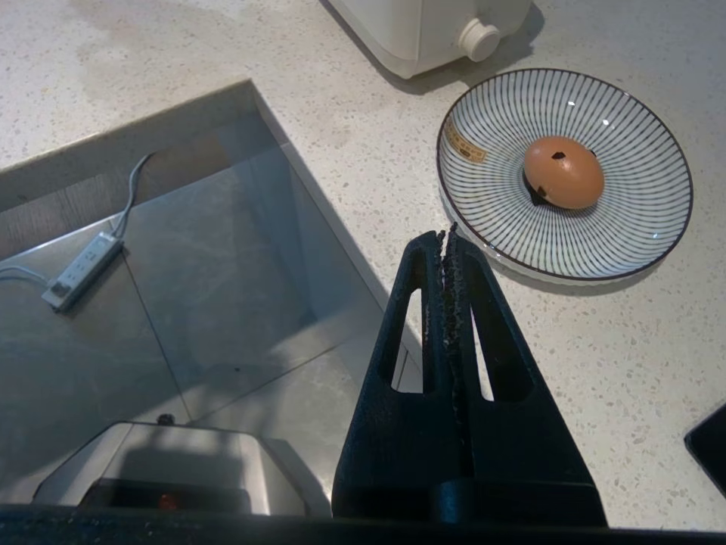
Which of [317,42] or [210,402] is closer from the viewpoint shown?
[317,42]

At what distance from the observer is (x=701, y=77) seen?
41.9cm

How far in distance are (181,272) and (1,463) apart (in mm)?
534

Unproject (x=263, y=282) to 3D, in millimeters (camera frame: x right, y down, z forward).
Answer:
(-246, 25, 1239)

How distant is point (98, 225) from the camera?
50.56 inches

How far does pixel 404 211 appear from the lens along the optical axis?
13.80 inches

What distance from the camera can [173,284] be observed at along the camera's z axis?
123.3 centimetres

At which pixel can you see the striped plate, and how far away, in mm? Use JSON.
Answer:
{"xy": [633, 228], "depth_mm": 334}

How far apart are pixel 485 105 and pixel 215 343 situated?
959 millimetres

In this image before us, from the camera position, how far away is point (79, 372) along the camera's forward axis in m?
1.140

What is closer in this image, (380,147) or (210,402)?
(380,147)

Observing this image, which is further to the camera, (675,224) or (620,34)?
(620,34)

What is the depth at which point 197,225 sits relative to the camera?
1303 millimetres

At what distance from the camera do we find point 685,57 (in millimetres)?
429

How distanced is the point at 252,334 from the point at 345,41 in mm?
870

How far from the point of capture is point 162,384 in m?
1.129

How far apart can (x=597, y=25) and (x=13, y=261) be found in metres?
1.355

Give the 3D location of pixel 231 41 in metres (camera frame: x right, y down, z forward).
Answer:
(-0.110, -0.194, 0.418)
